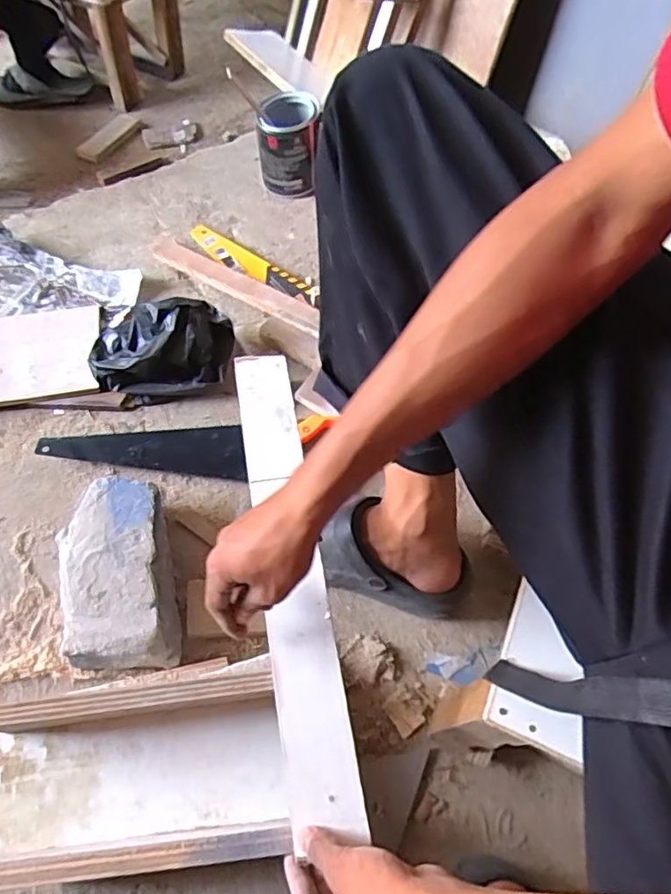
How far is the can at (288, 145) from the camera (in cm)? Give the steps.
Endpoints: (291, 91), (282, 197)
Real size ≈ 19.0 cm
Apparent size = √((291 − 282)² + (197 − 91)²) = 106 px
Focal length ≈ 580 px
Depth = focal length × real size / apparent size = 580 × 19.0 / 106 = 104.0 cm
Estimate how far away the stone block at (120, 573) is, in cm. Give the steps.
Endpoints: (115, 475), (123, 671)
Real size ≈ 22.6 cm
Apparent size = √((123 − 115)² + (671 − 475)²) = 196 px
Depth = focal length × real size / apparent size = 580 × 22.6 / 196 = 66.9 cm
